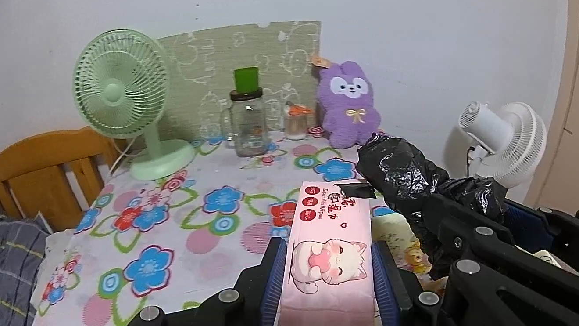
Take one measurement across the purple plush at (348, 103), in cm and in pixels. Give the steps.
Real size ≈ 11.8 cm
Opposite edges: (324, 110), (372, 97)
Apparent size = √((372 − 324)² + (110 − 97)²) = 50 px
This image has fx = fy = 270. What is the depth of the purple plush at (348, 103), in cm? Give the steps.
Depth = focal length × real size ÷ apparent size = 270 × 11.8 ÷ 50 = 63.7 cm
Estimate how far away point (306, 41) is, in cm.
61.3
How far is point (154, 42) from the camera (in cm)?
35.8
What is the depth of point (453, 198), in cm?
12.1
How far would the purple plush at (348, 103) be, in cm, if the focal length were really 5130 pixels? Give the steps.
Depth = focal length × real size ÷ apparent size = 5130 × 11.8 ÷ 50 = 1210.7 cm
